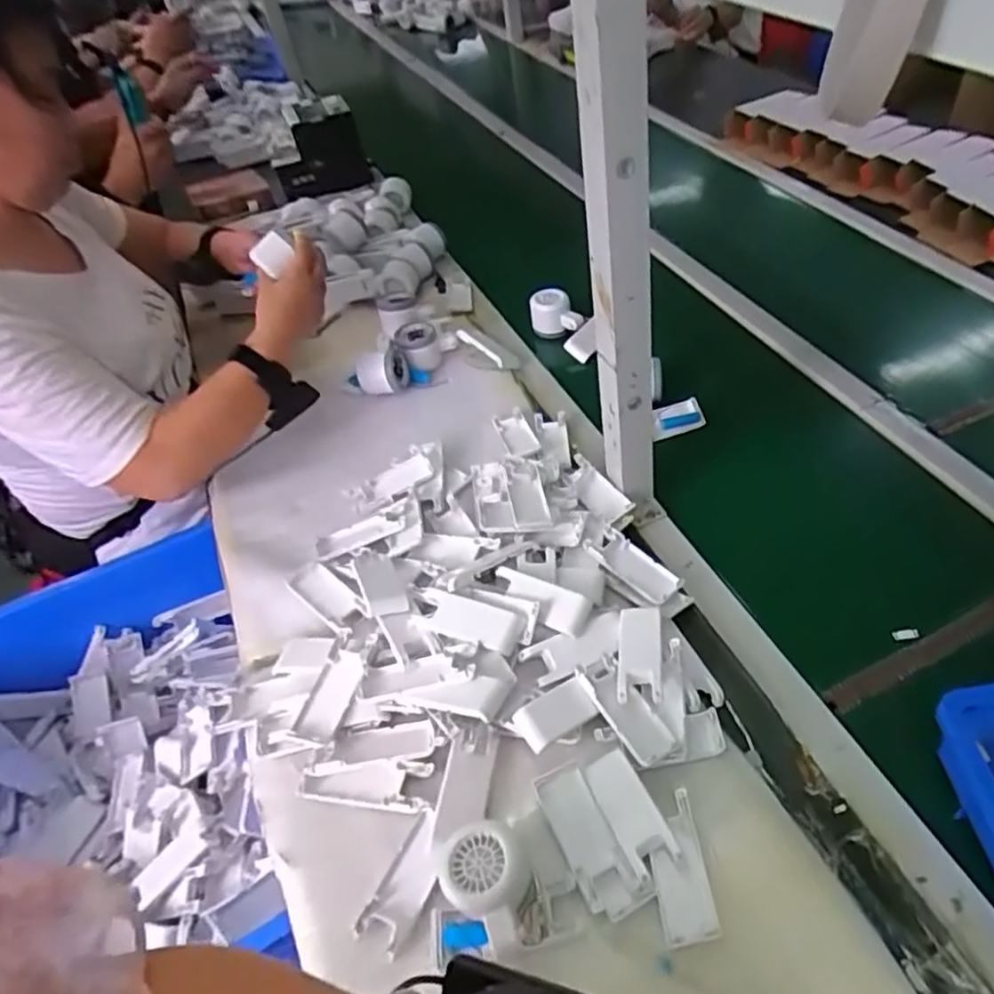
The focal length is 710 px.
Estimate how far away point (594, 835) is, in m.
0.53
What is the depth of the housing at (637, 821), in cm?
54.8
